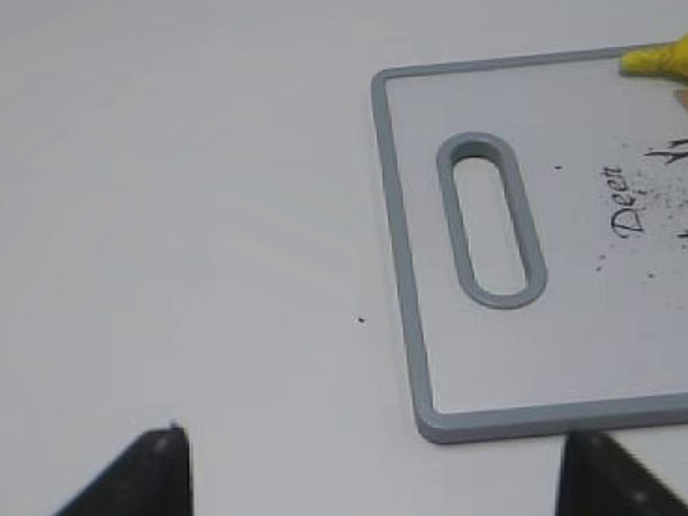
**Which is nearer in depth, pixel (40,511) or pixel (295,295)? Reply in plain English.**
Depth-wise, of pixel (40,511) and pixel (295,295), the nearer is pixel (40,511).

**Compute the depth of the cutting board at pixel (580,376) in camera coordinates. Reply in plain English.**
The cutting board at pixel (580,376) sits 38.4 cm from the camera.

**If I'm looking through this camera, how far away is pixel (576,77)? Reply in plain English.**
The z-distance from the camera to pixel (576,77) is 50.0 cm.

